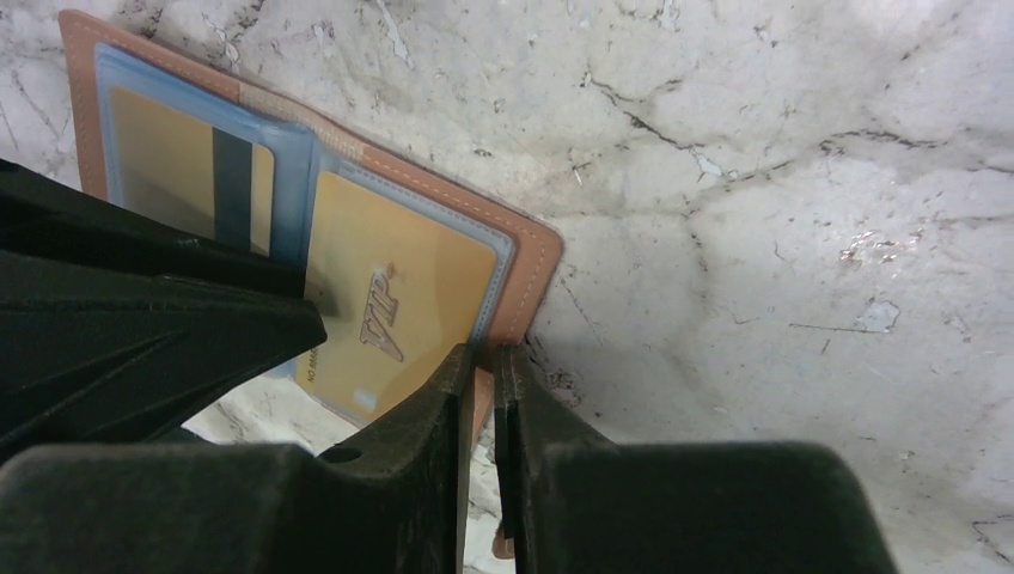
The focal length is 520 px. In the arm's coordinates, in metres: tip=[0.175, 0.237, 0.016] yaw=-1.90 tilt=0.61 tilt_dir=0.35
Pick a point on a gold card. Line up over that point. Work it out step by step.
Gold card: pixel (399, 274)
Spot straight below the gripper: (496, 344)
Error right in the image ≈ -0.026 m
Error up in the image ≈ 0.022 m
Image right, in the arm's axes = (cos(yaw), sin(yaw)) = (cos(-1.90), sin(-1.90)) = (-0.323, -0.946)
Image up, in the arm's axes = (-sin(yaw), cos(yaw)) = (0.946, -0.323)
Move = error right × image right + error up × image up = -0.026 × (-0.323, -0.946) + 0.022 × (0.946, -0.323) = (0.029, 0.017) m
Target = tip + move = (0.175, 0.237) + (0.029, 0.017) = (0.204, 0.254) m
Length of the move = √(0.029² + 0.017²) = 0.034 m
Lined up before moving (within 0.02 m)? 0.034 ≥ 0.02, so no
